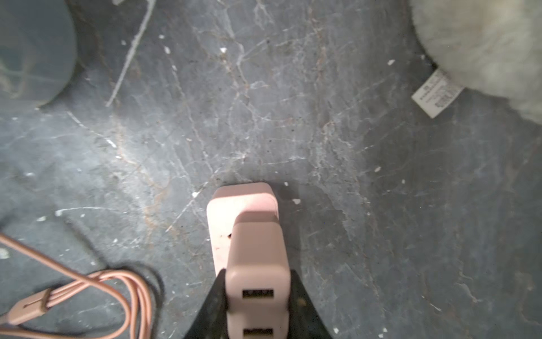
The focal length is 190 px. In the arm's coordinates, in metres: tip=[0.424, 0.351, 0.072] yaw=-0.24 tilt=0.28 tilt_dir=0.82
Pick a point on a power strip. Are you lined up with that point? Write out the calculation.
Power strip: pixel (243, 199)
Spot straight below the gripper: (262, 278)
Error right in the picture ≈ -0.007 m
Error up in the picture ≈ 0.030 m
Picture right, in the arm's axes = (cos(yaw), sin(yaw)) = (cos(-0.24), sin(-0.24)) = (0.971, -0.238)
Picture up, in the arm's axes = (-sin(yaw), cos(yaw)) = (0.238, 0.971)
Move = error right × picture right + error up × picture up = -0.007 × (0.971, -0.238) + 0.030 × (0.238, 0.971) = (0.000, 0.031) m
Goal = tip + move = (0.424, 0.351) + (0.000, 0.031) = (0.424, 0.382) m
Length of the move = √(0.000² + 0.031²) = 0.031 m
Lined up (within 0.02 m)? 0.031 ≥ 0.02, so no
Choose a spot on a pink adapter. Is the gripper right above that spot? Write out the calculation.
Pink adapter: pixel (257, 258)
Spot straight below the gripper: (262, 278)
Error right in the picture ≈ -0.004 m
Error up in the picture ≈ 0.023 m
Picture right, in the arm's axes = (cos(yaw), sin(yaw)) = (cos(-0.24), sin(-0.24)) = (0.971, -0.238)
Picture up, in the arm's axes = (-sin(yaw), cos(yaw)) = (0.238, 0.971)
Move = error right × picture right + error up × picture up = -0.004 × (0.971, -0.238) + 0.023 × (0.238, 0.971) = (0.002, 0.023) m
Goal = tip + move = (0.424, 0.351) + (0.002, 0.023) = (0.426, 0.374) m
Length of the move = √(0.002² + 0.023²) = 0.023 m
Lined up (within 0.02 m)? 0.023 ≥ 0.02, so no
